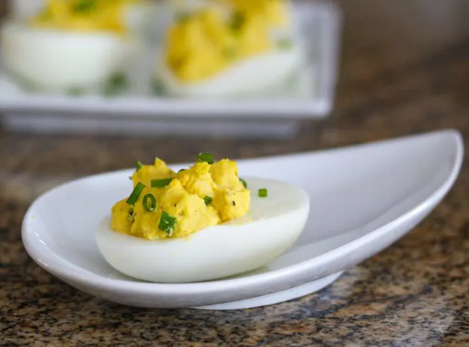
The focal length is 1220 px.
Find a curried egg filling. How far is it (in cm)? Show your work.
Pixel: (181, 200)
Endpoints: (112, 215), (243, 185)
Span in pixels = √((243 - 112)² + (215 - 185)²) = 134 px
Physical span ≈ 3.5 cm
Distance = focal length × physical span / span in pixels = 1220 × 3.5 / 134 = 31.9 cm
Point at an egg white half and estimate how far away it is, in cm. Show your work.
Pixel: (215, 241)
Endpoints: (113, 266), (307, 215)
Span in pixels = √((307 - 113)² + (266 - 215)²) = 201 px
Physical span ≈ 5.2 cm
Distance = focal length × physical span / span in pixels = 1220 × 5.2 / 201 = 31.6 cm
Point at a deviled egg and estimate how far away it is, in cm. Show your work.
Pixel: (199, 222)
Endpoints: (96, 234), (307, 211)
Span in pixels = √((307 - 96)² + (234 - 211)²) = 212 px
Physical span ≈ 5.5 cm
Distance = focal length × physical span / span in pixels = 1220 × 5.5 / 212 = 31.7 cm
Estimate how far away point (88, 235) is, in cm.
34.2
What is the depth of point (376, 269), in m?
0.35
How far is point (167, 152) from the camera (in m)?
0.46
